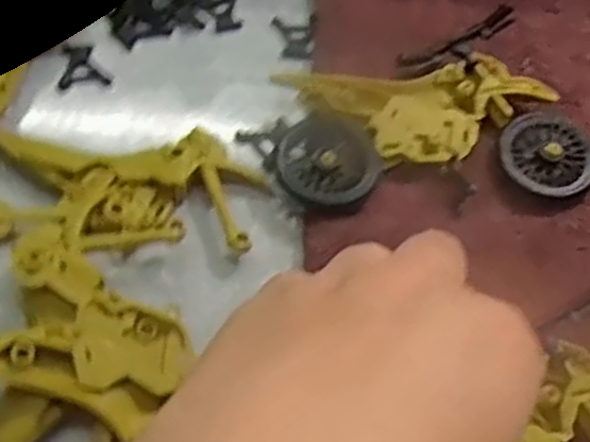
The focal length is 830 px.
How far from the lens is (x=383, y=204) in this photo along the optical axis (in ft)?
0.984

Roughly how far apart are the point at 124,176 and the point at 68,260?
0.044m

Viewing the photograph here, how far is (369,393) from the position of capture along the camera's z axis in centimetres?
16.2

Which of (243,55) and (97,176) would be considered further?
(243,55)

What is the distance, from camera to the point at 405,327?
7.14 inches

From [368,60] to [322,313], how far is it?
184 millimetres

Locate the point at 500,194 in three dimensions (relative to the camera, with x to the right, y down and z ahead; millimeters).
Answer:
(76, -10, 310)

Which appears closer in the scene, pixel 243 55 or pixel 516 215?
pixel 516 215

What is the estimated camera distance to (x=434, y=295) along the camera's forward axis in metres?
0.196

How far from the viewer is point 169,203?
291 mm

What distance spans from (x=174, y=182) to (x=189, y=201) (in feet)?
0.043

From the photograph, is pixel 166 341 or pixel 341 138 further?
pixel 341 138

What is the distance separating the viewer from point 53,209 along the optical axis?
282 millimetres

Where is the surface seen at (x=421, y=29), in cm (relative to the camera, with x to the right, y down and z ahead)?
(5.3, -8.1, 35.4)

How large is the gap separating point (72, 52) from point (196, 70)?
4.9cm

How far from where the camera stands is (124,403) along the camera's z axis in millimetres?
244

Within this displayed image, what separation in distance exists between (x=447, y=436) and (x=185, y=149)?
163 millimetres

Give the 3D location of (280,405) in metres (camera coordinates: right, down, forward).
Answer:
(-0.003, 0.035, 0.158)

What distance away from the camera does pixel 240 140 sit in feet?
1.036

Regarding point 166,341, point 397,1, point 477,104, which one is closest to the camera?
point 166,341

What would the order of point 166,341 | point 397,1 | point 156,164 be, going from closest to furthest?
1. point 166,341
2. point 156,164
3. point 397,1

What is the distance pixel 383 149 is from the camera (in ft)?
1.011

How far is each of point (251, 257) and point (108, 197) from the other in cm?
5.4
